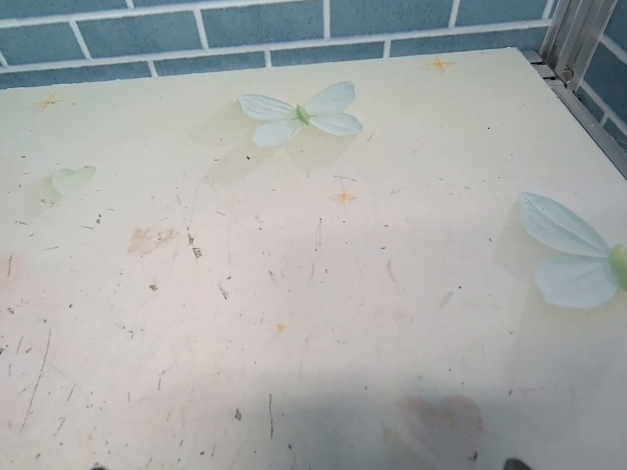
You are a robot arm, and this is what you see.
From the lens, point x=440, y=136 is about 12.1 in away.
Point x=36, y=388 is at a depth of 7.2 in.
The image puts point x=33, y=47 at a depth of 15.6 in.
